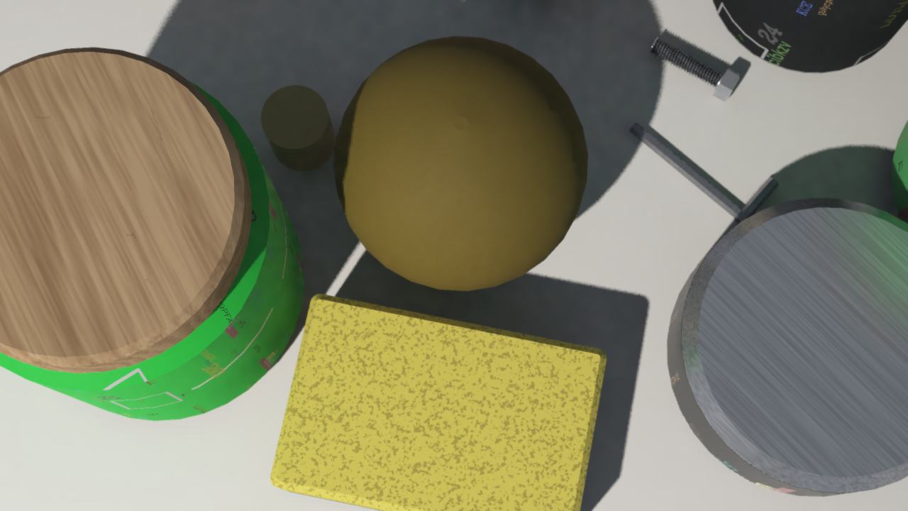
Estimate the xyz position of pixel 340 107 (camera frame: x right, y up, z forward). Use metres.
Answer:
(-0.037, 0.048, 0.413)

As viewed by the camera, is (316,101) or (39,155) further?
(316,101)

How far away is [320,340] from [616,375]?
0.09 m

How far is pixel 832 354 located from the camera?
35.9 centimetres

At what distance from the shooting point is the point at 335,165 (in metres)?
0.36

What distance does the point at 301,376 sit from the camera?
364 millimetres

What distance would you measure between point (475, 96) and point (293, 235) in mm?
76

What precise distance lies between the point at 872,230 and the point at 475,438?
129 millimetres

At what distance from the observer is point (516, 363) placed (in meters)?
0.36

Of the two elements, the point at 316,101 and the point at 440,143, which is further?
the point at 316,101

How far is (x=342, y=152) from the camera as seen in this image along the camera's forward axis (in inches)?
13.94

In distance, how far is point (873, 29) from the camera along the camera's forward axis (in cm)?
37.8

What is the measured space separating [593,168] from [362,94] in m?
0.09

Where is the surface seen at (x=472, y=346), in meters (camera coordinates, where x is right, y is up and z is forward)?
(0.005, -0.026, 0.365)

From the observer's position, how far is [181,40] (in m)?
0.42

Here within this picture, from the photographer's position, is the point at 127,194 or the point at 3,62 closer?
the point at 127,194

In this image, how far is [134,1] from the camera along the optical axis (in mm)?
421
